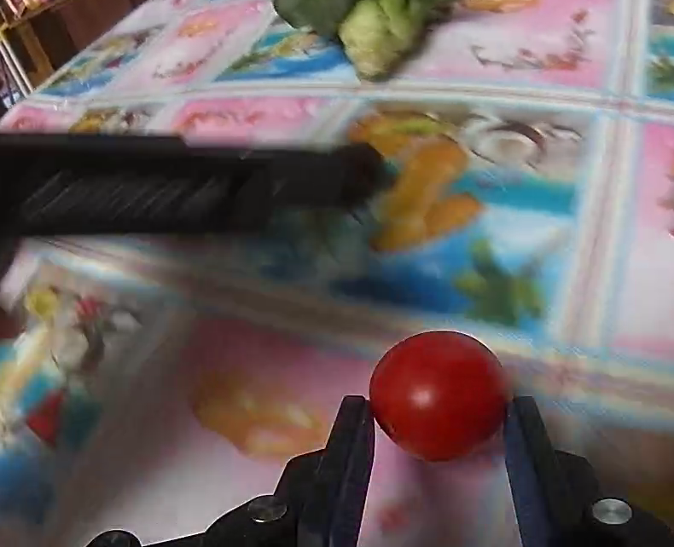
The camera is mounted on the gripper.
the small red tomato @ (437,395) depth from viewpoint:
12cm
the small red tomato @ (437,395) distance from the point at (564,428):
5cm
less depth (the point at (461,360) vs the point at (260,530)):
The point at (260,530)
